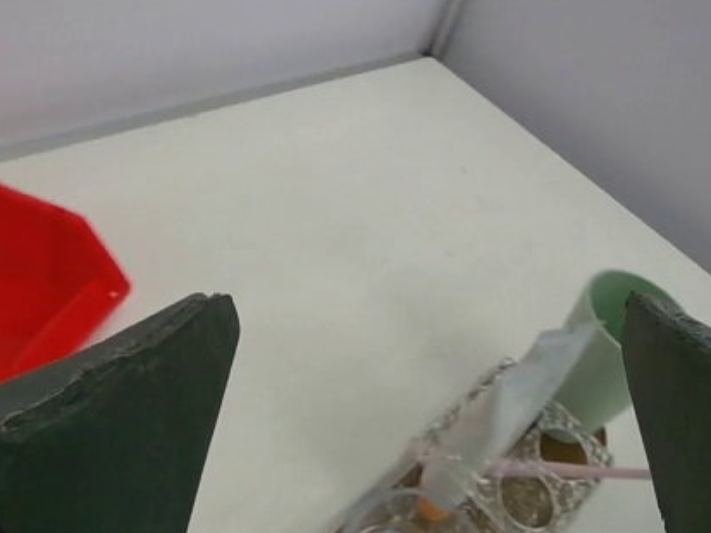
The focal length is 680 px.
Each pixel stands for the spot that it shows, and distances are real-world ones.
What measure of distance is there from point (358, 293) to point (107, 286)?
21.2 cm

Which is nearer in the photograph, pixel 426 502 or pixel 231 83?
pixel 426 502

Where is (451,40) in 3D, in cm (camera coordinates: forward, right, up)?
(98.6, 14.5, 33.9)

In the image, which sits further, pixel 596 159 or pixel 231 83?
pixel 596 159

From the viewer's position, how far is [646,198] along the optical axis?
2.815ft

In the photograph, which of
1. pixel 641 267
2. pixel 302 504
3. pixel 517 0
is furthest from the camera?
pixel 517 0

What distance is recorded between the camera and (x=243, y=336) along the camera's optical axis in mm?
549

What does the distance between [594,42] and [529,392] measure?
62.4cm

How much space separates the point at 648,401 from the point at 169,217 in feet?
1.767

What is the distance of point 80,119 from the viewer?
2.199ft

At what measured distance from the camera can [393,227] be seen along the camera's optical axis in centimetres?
68.5

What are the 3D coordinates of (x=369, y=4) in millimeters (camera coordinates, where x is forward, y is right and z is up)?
(844, 18, 334)

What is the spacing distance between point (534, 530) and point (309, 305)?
0.905 feet

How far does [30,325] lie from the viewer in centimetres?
50.2

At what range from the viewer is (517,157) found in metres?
0.840

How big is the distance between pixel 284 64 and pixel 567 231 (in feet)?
1.285

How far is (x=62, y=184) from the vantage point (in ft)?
1.992

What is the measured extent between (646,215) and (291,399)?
581mm

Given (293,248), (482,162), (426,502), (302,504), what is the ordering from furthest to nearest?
(482,162) > (293,248) > (302,504) > (426,502)

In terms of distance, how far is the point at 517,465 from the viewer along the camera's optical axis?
0.406 meters

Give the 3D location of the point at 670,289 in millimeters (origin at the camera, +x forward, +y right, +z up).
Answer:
(741, 360, -27)

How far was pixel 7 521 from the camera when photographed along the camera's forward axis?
0.078m

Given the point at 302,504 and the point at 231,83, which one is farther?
the point at 231,83
